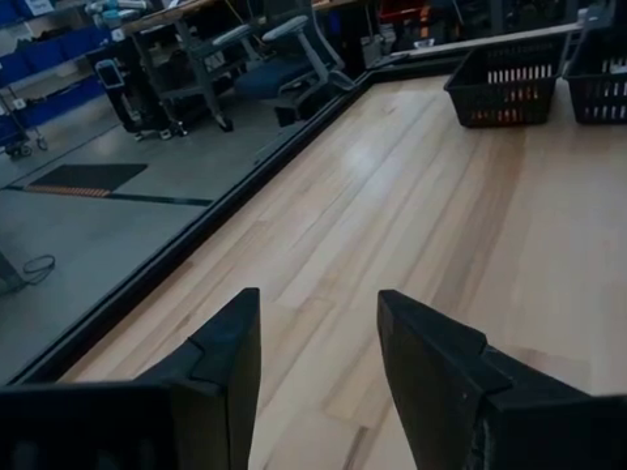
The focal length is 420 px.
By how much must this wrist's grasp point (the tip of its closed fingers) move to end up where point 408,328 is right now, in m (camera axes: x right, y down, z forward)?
(0.013, 0.000, -0.020)

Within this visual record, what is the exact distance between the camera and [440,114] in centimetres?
55.4

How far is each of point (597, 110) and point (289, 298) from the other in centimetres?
34.4

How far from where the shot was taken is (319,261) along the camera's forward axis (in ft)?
1.19

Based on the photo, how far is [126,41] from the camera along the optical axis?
346.6 centimetres

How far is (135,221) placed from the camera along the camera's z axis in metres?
2.56

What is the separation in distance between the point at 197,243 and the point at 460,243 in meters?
0.26

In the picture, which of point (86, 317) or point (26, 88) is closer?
point (86, 317)

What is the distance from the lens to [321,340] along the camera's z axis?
0.29m

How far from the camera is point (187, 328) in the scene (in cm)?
33.7

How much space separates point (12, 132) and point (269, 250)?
522.3cm

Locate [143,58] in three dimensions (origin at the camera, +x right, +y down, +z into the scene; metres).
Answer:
(-1.399, -1.451, 3.424)

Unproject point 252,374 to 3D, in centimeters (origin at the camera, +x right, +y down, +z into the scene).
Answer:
(-1.2, 2.7, 8.2)

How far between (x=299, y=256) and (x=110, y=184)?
3.28 metres

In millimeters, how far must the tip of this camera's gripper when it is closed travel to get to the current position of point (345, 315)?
196

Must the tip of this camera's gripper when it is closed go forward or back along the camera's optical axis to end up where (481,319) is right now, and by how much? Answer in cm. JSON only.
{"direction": "forward", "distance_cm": 15.8}

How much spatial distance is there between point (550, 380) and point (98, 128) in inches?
216.58

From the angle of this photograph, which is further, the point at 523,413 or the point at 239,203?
the point at 239,203

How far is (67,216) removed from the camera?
2.96 metres

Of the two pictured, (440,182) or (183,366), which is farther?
(440,182)

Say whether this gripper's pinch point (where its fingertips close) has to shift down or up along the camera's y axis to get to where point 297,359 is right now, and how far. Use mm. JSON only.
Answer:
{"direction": "down", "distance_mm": 63}

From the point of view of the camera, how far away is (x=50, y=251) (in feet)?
8.29

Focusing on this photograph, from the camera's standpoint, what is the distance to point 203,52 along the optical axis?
3.27m

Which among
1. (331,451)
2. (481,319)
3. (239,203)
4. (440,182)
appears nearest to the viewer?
(331,451)

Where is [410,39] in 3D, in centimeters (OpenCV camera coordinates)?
(54.1, -108.7, 237.3)

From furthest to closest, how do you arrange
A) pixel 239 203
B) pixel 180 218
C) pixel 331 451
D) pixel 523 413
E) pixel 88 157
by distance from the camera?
pixel 88 157, pixel 180 218, pixel 239 203, pixel 331 451, pixel 523 413

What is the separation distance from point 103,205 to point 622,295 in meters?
3.15
